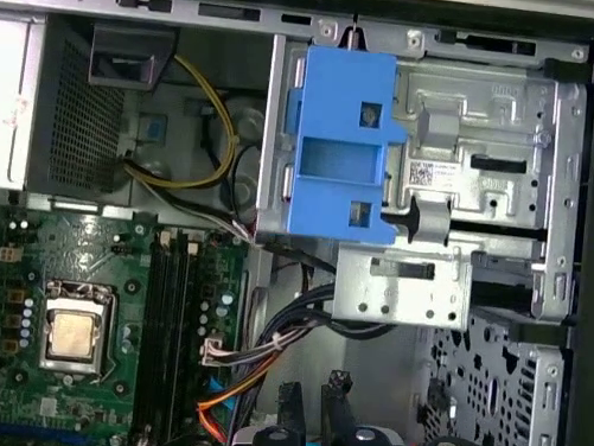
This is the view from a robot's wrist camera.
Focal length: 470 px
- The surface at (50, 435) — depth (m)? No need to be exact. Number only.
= 0.33
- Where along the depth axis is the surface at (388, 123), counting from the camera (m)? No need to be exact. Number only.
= 0.20
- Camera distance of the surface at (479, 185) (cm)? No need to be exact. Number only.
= 21
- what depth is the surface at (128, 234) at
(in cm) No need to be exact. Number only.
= 35
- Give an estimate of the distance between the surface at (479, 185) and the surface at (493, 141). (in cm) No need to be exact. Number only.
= 2
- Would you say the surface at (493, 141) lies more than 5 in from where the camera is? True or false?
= true
